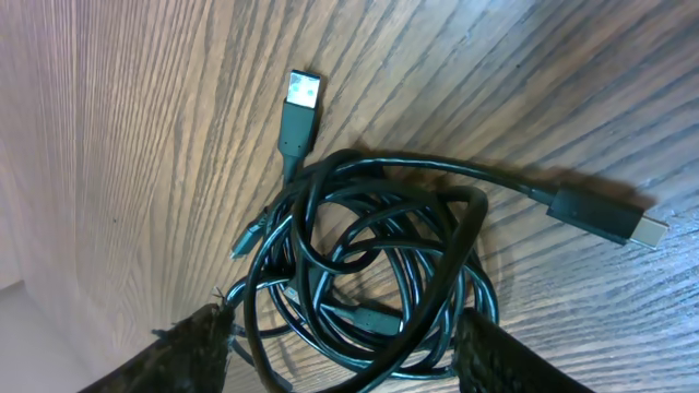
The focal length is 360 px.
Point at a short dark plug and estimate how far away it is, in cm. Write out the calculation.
Pixel: (299, 100)
Edges: (282, 125), (315, 130)
Span in the image = sqrt((315 - 282)^2 + (130 - 125)^2) = 33 px
True span: about 1.4 cm
Distance from the camera = focal length * true span / span in the image = 360 * 1.4 / 33 = 15.3 cm
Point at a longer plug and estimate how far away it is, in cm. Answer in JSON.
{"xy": [606, 218], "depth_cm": 10.4}
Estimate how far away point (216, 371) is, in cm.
8.3
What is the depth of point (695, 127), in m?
0.093
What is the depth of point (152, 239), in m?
0.302
